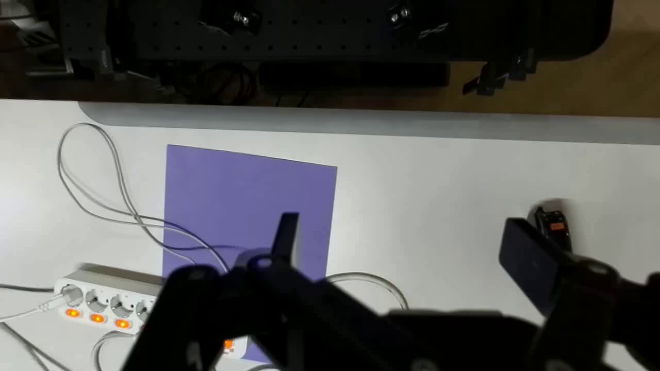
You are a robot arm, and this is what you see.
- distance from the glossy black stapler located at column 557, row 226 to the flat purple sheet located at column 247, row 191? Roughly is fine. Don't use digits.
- forty-two centimetres
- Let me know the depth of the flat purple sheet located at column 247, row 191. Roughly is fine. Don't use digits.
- fifty-seven centimetres
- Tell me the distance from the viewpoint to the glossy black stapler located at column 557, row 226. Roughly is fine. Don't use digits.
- forty-eight centimetres
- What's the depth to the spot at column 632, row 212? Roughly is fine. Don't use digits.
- fifty-one centimetres
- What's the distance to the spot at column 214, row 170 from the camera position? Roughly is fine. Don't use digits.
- fifty-seven centimetres
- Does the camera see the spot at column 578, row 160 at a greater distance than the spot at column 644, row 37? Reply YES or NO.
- NO
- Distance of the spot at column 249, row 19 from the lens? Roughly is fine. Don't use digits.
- forty-seven centimetres
